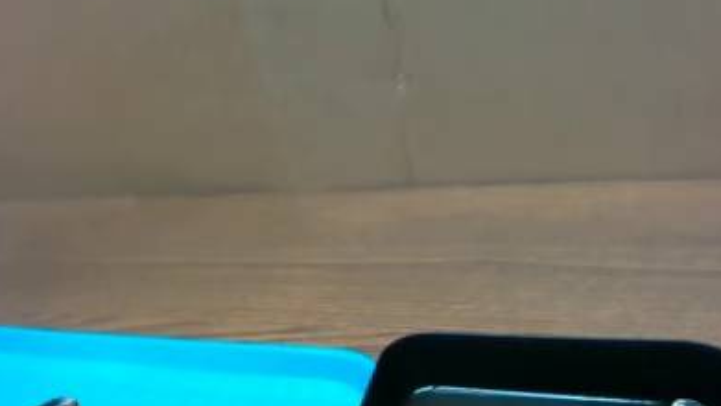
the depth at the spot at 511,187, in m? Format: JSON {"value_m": 0.625}
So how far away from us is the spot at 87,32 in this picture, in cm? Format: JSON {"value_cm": 69.4}
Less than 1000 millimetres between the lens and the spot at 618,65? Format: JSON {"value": true}
